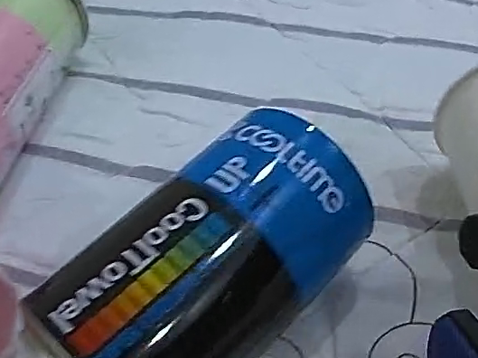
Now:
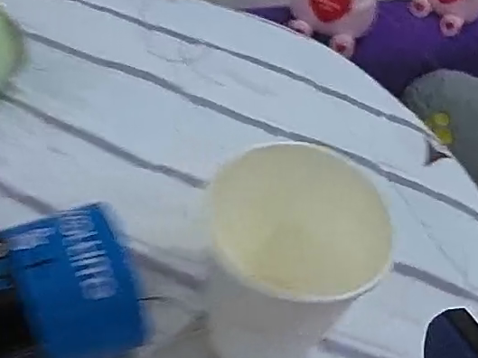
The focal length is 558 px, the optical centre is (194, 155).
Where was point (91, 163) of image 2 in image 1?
[201, 115]
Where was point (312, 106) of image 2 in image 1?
[405, 8]
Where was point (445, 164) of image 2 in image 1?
out of view
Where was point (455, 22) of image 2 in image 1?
out of view
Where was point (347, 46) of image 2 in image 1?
out of view
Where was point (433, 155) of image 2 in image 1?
out of view
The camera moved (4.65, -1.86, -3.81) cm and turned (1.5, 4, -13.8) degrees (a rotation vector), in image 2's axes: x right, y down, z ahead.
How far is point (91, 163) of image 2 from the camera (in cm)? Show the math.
Same point in image 1: (201, 115)
Lens distortion: small
Corrected for the turn = (201, 115) rotated by (-1.5, -4, 13.8) degrees = (170, 128)
Parallax in x = 170 − 91 = 79 px
Pixels from centre = 170 − 194 = -24 px
Depth = (focal length × move right − pixels from centre × move ahead) ÷ parallax = (558 × 4.65 − (-24) × (-3.81)) ÷ 79 = (2594.7 − 91.44) ÷ 79 = 2503.26 ÷ 79 = 31.7 cm
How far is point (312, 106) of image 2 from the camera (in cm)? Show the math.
Same point in image 1: (405, 8)
Lens distortion: too large to triangulate
Depth ≈ 37.2 cm
